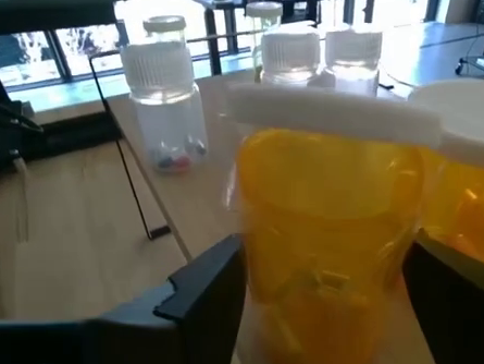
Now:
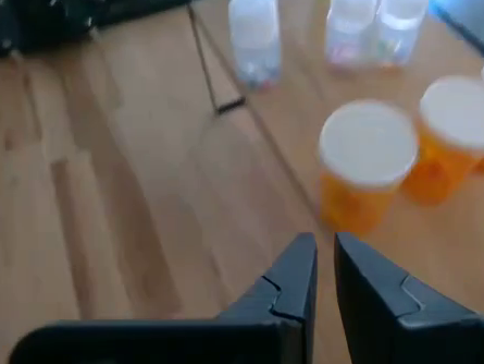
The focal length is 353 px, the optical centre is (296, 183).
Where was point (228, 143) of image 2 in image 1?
[161, 275]
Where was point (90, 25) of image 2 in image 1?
[17, 155]
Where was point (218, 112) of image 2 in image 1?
[150, 236]
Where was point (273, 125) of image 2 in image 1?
[187, 214]
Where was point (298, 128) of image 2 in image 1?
[226, 214]
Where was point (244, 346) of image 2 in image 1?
on the gripper
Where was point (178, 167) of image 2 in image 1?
[83, 314]
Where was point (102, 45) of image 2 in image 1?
[27, 178]
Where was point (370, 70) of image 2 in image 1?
hidden
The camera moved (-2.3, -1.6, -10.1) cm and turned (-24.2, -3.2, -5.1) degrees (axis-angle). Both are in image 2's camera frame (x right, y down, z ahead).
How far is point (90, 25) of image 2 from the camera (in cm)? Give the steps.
In image 1: (17, 155)
Lens distortion: small
Corrected for the turn = (17, 155) rotated by (24.2, 3.2, 5.1) degrees = (20, -34)
Parallax in x = 20 - 90 = -70 px
Pixels from centre = 20 - 296 = -276 px
Depth = (focal length * move right - pixels from centre * move ahead) / parallax = (353 * (-2.3) - (-276) * (-10.1)) / (-70) = (-811.9 - 2787.6) / (-70) = -3599.5 / (-70) = 51.4 cm
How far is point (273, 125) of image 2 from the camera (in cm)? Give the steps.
In image 1: (187, 214)
Lens distortion: small
Corrected for the turn = (187, 214) rotated by (24.2, 3.2, 5.1) degrees = (207, 51)
Parallax in y = 51 - 125 = -74 px
Pixels from centre = 51 - 183 = -132 px
Depth = (focal length * move down - pixels from centre * move ahead) / parallax = (353 * (-1.6) - (-132) * (-10.1)) / (-74) = (-564.8 - 1333.2) / (-74) = -1898 / (-74) = 25.6 cm
